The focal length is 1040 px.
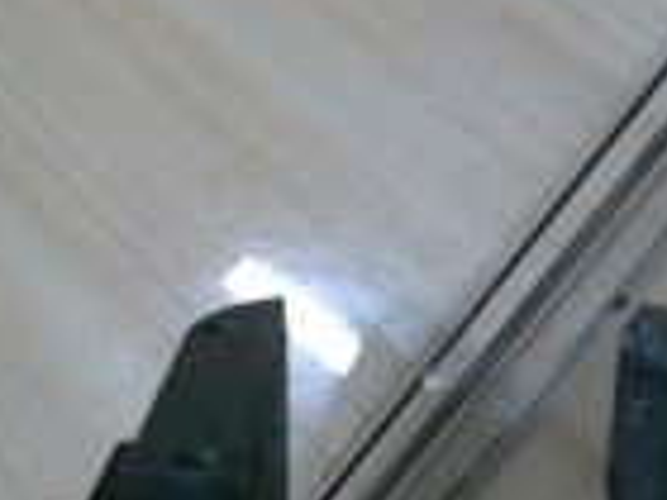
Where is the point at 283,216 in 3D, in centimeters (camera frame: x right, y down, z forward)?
(-0.6, -0.4, 13.0)

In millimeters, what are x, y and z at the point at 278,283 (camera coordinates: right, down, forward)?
(-7, 4, 128)

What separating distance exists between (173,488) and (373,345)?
54 mm

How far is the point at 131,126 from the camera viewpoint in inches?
5.59

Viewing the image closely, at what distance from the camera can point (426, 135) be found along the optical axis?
0.126 m

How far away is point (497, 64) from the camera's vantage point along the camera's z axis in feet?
0.408

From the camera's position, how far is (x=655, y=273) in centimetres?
11.1

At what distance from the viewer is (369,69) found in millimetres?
131

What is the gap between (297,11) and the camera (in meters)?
0.137

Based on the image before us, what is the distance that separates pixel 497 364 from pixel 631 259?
0.73 inches

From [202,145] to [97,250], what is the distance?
0.065 ft

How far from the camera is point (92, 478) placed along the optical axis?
0.128 metres

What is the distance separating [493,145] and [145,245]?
4.7cm

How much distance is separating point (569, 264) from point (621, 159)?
0.013m

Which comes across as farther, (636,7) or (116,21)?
(116,21)

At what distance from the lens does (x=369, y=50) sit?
0.431 ft

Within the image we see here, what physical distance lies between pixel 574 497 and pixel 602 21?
55 mm

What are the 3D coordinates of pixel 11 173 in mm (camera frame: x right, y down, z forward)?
(-45, -10, 148)

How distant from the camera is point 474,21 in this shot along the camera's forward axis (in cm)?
12.7

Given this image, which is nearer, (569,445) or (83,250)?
(569,445)
